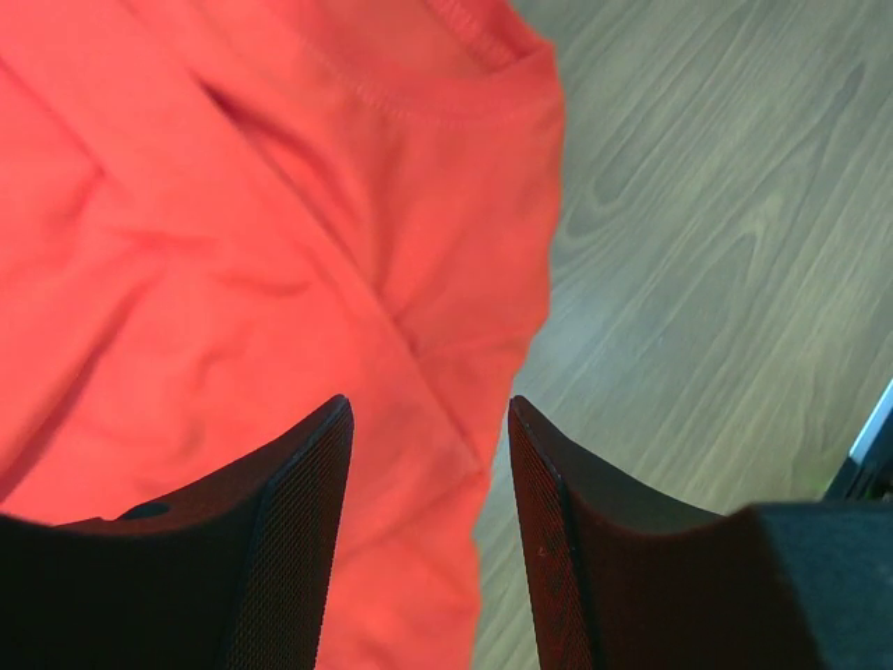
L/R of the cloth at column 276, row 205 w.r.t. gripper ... Left
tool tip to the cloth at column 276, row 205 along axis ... 10.4 cm
